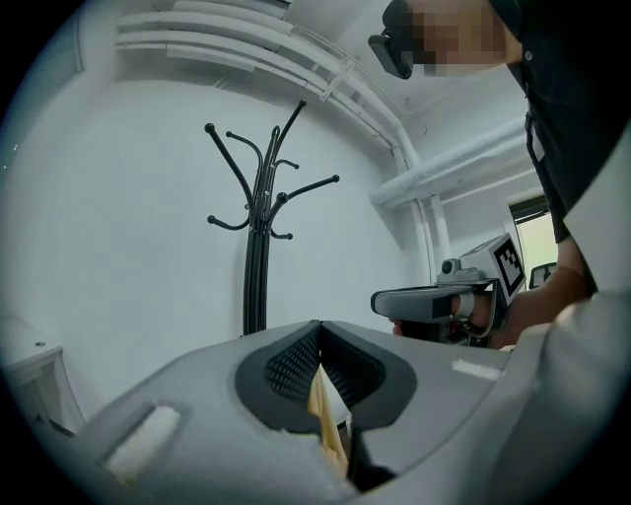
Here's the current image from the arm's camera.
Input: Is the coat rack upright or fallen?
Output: The coat rack is standing upright.
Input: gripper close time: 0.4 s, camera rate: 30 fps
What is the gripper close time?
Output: 0.4 s
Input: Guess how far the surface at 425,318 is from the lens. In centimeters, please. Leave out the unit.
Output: 12
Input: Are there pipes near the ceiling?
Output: Yes, white pipes run along the top of the wall.
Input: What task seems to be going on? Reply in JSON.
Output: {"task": "a person wearing a headset is operating hand-held grippers, one of which seems to be holding something thin and yellowish"}
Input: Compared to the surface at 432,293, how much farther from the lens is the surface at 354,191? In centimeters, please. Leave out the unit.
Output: 118
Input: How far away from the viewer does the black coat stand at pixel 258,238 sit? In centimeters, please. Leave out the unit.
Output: 32
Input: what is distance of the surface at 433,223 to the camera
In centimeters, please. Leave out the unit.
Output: 122
